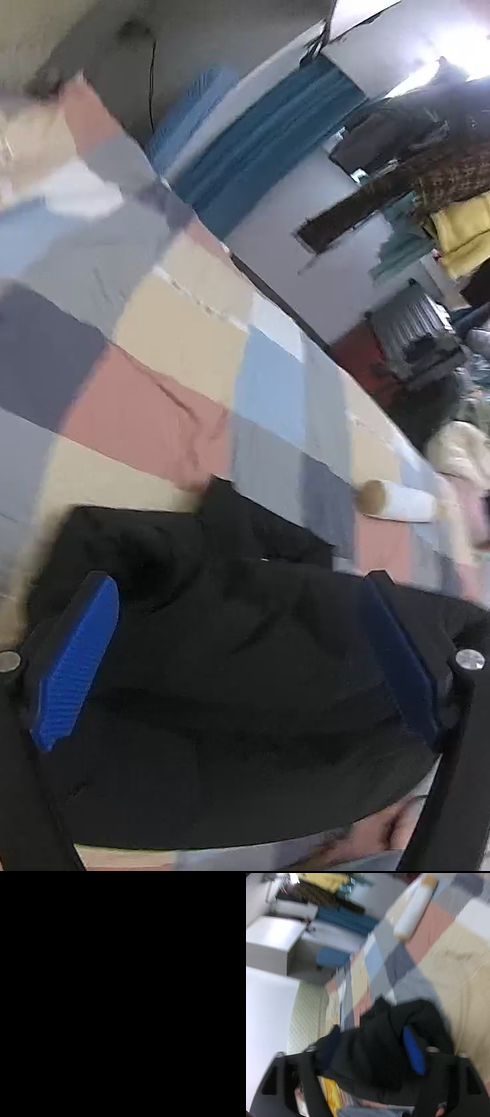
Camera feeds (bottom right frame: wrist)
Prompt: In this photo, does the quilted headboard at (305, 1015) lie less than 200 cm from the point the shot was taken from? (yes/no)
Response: yes

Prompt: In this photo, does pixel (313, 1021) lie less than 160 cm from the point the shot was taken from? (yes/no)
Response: yes

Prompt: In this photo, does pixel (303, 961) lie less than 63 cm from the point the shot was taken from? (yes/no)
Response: no

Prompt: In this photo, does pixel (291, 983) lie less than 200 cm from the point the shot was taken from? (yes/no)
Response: yes

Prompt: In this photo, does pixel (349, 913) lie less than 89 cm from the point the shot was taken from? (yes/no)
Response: no

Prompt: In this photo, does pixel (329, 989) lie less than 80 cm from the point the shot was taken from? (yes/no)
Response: no

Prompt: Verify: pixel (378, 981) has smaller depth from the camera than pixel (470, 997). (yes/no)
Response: no

